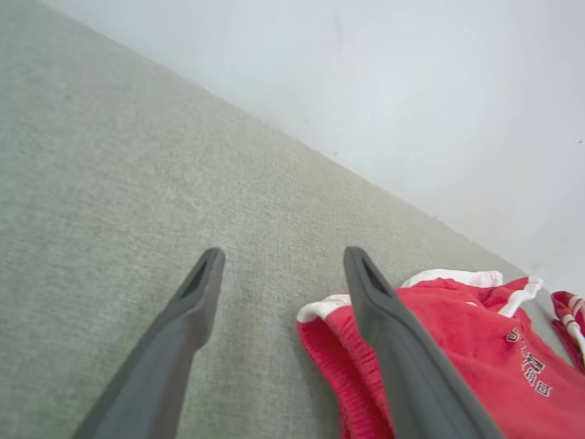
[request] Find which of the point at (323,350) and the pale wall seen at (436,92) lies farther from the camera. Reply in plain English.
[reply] Measured from the camera, the farther of the point at (323,350) and the pale wall seen at (436,92) is the pale wall seen at (436,92).
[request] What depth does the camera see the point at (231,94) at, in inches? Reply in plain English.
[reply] The range from the camera to the point at (231,94) is 20.4 in.
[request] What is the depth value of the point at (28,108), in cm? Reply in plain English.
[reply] The z-distance from the camera to the point at (28,108) is 14.6 cm.
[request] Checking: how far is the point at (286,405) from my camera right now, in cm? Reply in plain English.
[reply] From the lens, the point at (286,405) is about 13.0 cm away.
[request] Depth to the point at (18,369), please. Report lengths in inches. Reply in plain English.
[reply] The z-distance from the camera to the point at (18,369) is 3.5 in.
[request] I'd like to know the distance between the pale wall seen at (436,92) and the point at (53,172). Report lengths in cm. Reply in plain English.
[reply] The vector from the pale wall seen at (436,92) to the point at (53,172) has a length of 57.1 cm.
